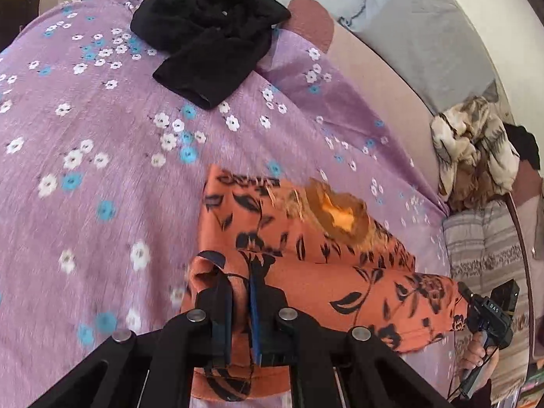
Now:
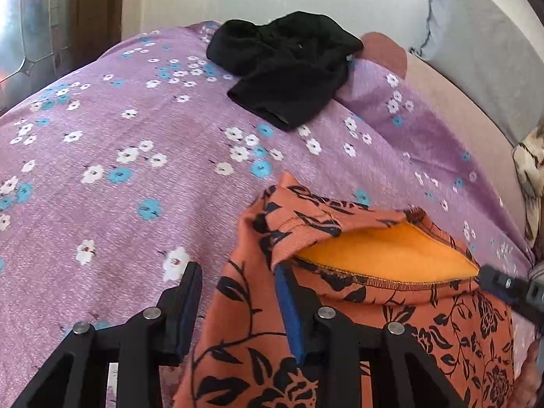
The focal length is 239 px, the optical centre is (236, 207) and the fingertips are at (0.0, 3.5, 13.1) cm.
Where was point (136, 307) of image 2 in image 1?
[119, 294]
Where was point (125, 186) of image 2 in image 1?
[80, 193]
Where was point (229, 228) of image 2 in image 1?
[170, 216]
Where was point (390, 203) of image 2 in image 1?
[299, 171]
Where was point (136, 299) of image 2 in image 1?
[119, 287]
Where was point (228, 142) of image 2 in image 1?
[157, 131]
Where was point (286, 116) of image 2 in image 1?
[209, 95]
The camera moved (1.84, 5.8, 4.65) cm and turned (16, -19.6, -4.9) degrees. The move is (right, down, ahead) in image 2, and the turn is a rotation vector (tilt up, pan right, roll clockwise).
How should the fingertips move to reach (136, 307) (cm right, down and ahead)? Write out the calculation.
Same point in image 1: (119, 294)
Lens distortion: too large to triangulate
Depth by eye ≈ 13.9 cm
Right of the camera ≈ -6.7 cm
Down from the camera ≈ 6.7 cm
Offset = (right, down, depth) − fingertips = (-6.7, 6.7, 13.9) − (0.0, 3.5, 13.1) = (-6.7, 3.2, 0.8) cm
Between the fingers? no
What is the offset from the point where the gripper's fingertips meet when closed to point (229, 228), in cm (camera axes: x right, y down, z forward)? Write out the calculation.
Same point in image 1: (170, 216)
Lens distortion: small
Without the rotation = (170, 216) rotated by (-16, 19.6, 4.9) degrees = (249, 282)
Shift in y = 282 − 228 = 54 px
Pixels from centre = 282 − 207 = 75 px
Depth = (focal length × move down − pixels from centre × move ahead) ÷ shift = (239 × 5.8 − 75 × 4.65) ÷ 54 = (1386.2 − 348.75) ÷ 54 = 1037.45 ÷ 54 = 19.2 cm
Right of the camera = (x − centre x) × depth ÷ focal length = (229 − 236) × 19.2 ÷ 239 = -0.6 cm
Down from the camera = (y − centre y) × depth ÷ focal length = (228 − 207) × 19.2 ÷ 239 = 1.7 cm
Offset = (right, down, depth) − fingertips = (-0.6, 1.7, 19.2) − (0.0, 3.5, 13.1) = (-0.6, -1.8, 6.1) cm
Between the fingers? no
